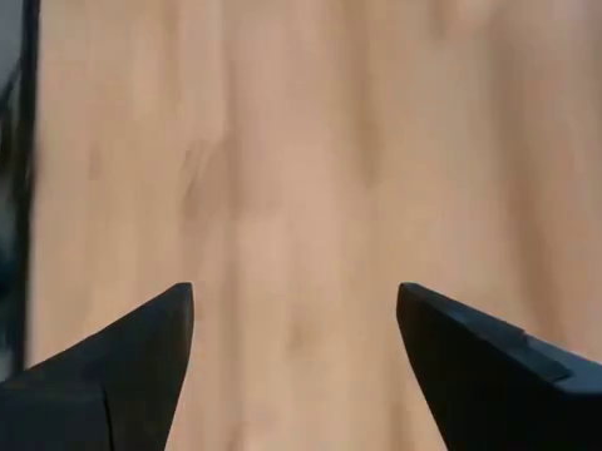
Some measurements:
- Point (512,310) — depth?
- Somewhere near 369 mm.
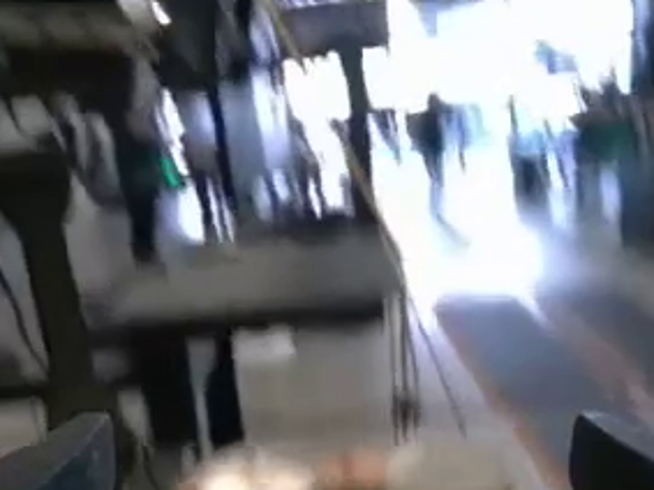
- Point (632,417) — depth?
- Somewhere near 2673 mm.
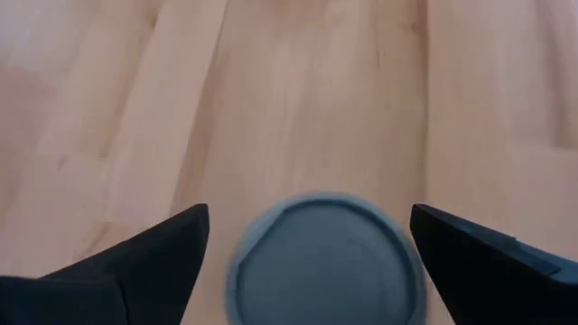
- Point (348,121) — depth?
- Somewhere near 174 mm.
